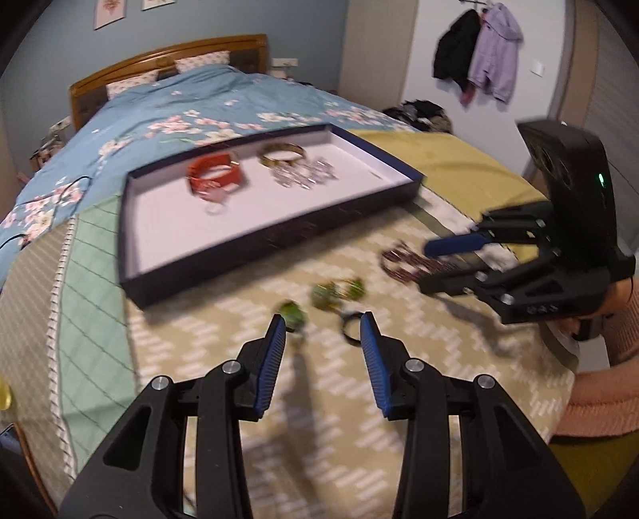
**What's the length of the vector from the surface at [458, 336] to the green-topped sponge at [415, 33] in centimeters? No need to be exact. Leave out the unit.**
no green-topped sponge visible

